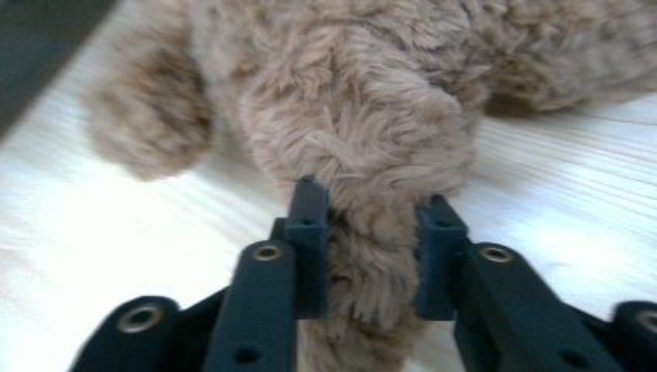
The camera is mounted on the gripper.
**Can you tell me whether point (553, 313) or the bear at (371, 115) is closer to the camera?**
point (553, 313)

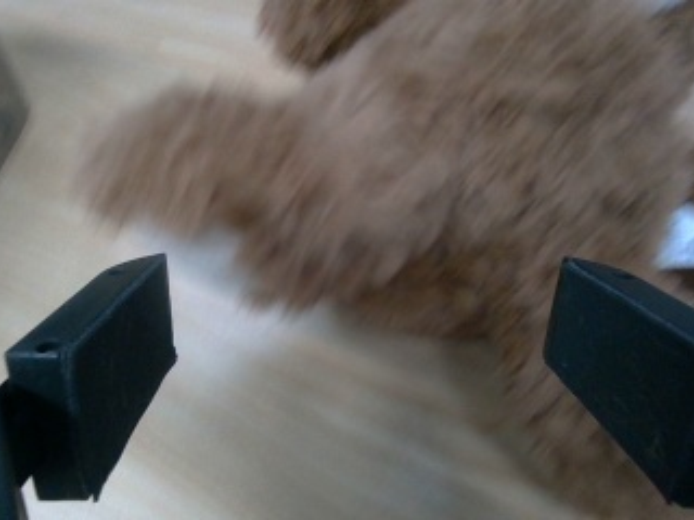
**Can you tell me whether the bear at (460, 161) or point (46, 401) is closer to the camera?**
point (46, 401)

